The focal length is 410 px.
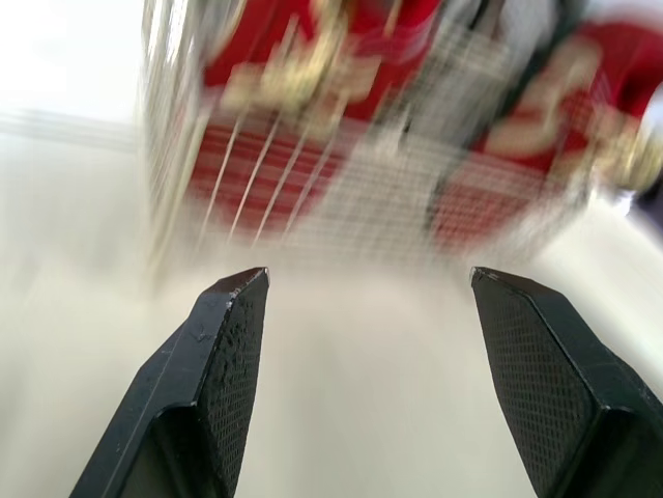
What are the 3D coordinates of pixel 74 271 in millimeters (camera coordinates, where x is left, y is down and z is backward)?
(110, 8, -171)

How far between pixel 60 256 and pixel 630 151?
0.896 feet

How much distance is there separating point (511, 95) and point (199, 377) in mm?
241

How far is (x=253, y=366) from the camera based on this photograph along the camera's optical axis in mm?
88

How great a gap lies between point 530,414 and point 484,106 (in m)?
0.21

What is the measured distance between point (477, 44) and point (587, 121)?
7.8 cm

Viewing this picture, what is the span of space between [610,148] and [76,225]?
26.3 cm

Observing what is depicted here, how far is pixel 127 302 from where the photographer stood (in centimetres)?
17.2

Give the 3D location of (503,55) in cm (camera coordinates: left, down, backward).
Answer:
(-9.7, -11.3, -23.2)

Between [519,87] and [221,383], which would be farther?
[519,87]

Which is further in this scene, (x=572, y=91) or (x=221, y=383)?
(x=572, y=91)

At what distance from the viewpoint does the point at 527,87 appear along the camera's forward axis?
0.754 feet

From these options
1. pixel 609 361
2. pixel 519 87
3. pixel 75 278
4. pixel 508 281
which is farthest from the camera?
pixel 519 87

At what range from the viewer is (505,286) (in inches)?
3.34

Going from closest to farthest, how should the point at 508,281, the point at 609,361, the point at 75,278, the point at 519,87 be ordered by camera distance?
the point at 609,361
the point at 508,281
the point at 75,278
the point at 519,87

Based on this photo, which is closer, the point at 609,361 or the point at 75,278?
the point at 609,361

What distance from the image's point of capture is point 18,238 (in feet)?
0.56

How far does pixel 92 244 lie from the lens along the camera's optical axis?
0.18 meters

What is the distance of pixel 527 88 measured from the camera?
23.0cm

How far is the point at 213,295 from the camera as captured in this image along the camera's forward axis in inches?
2.94

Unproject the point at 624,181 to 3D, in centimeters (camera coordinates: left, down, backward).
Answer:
(-15.1, -3.8, -21.1)

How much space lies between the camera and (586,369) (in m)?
0.06
